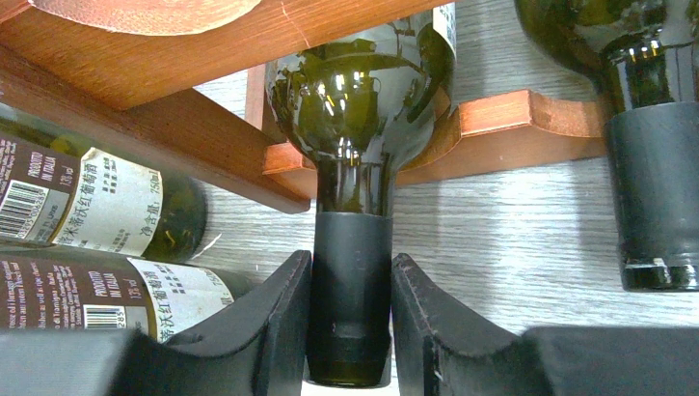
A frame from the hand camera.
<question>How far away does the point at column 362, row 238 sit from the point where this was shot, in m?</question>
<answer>around 0.12 meters</answer>
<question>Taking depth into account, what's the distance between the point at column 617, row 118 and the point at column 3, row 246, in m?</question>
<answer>around 0.20 meters</answer>
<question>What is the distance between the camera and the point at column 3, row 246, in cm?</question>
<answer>around 12 centimeters</answer>
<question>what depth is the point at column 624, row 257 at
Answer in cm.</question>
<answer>around 13 centimeters</answer>
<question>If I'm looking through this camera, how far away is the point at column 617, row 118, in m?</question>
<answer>around 0.13 meters</answer>
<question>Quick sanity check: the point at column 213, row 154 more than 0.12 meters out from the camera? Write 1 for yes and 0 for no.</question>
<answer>1</answer>
